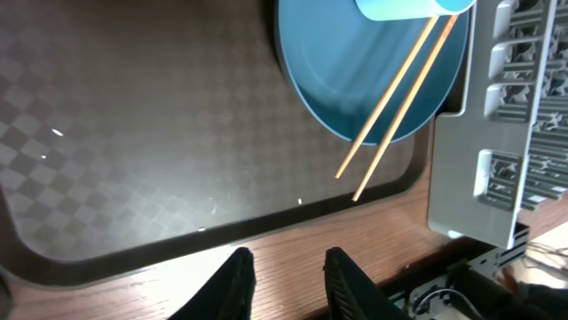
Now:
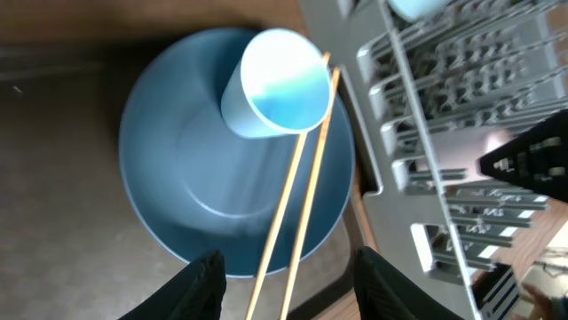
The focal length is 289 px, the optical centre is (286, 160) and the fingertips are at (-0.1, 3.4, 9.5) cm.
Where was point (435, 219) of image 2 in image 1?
[512, 148]
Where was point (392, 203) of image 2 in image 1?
[471, 125]
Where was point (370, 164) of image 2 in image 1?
[462, 84]
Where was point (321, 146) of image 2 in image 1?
[441, 42]
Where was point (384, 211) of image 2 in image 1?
[457, 132]
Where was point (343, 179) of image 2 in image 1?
[442, 87]
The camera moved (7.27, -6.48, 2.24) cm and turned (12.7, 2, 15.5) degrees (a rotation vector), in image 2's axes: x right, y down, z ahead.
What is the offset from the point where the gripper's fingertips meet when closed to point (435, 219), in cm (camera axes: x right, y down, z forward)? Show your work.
Match in image 1: (512, 148)
Lens distortion: small
Without the rotation = (512, 148) rotated by (-12.7, -2, -15.5) degrees = (492, 154)
Parallax in y = 154 - 219 = -65 px
Pixels from centre = 154 - 160 = -6 px
Depth = (focal length * move down - pixels from centre * move ahead) / parallax = (289 * (-6.48) - (-6) * 2.24) / (-65) = (-1872.72 - (-13.44)) / (-65) = -1859.28 / (-65) = 28.6 cm
Right of the camera: about 14.9 cm
Down from the camera: about 5.9 cm
Offset = (right, down, depth) - fingertips = (14.9, 5.9, 28.6) - (-0.1, 3.4, 9.5) = (15.0, 2.5, 19.1) cm
Between the fingers? no
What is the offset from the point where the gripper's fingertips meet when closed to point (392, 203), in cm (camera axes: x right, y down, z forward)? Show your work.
Match in image 1: (471, 125)
Lens distortion: small
Without the rotation = (471, 125) rotated by (-12.7, -2, -15.5) degrees = (447, 144)
Parallax in y = 144 - 203 = -59 px
Pixels from centre = 144 - 160 = -16 px
Depth = (focal length * move down - pixels from centre * move ahead) / parallax = (289 * (-6.48) - (-16) * 2.24) / (-59) = (-1872.72 - (-35.84)) / (-59) = -1836.88 / (-59) = 31.1 cm
Right of the camera = (x - centre x) * depth / focal length = (392 - 286) * 31.1 / 289 = 11.4 cm
Down from the camera = (y - centre y) * depth / focal length = (203 - 160) * 31.1 / 289 = 4.6 cm
Offset = (right, down, depth) - fingertips = (11.4, 4.6, 31.1) - (-0.1, 3.4, 9.5) = (11.5, 1.2, 21.6) cm
Between the fingers? no
